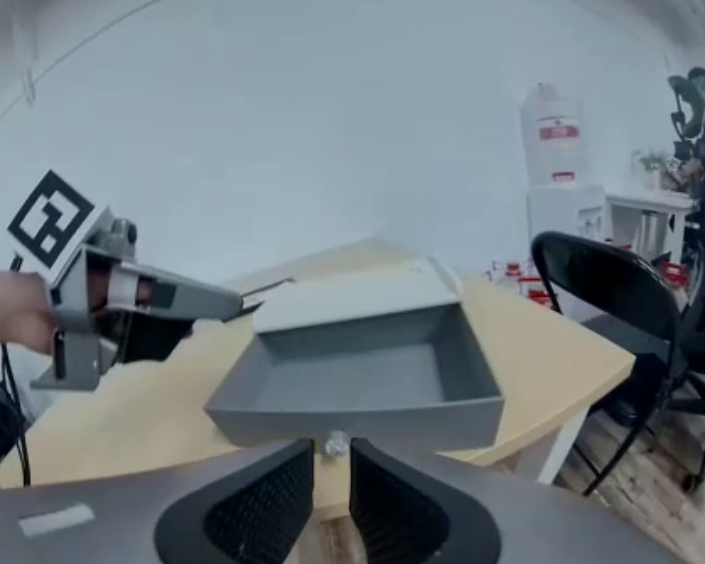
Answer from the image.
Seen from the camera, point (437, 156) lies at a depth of 106.6 centimetres.
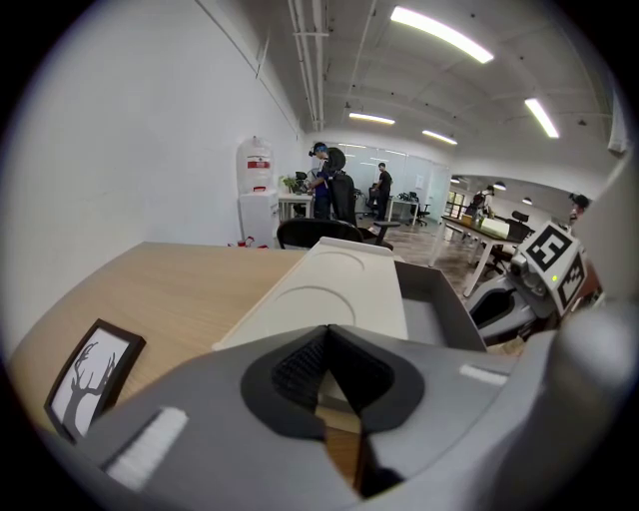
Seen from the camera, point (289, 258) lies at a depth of 37.4 centimetres.
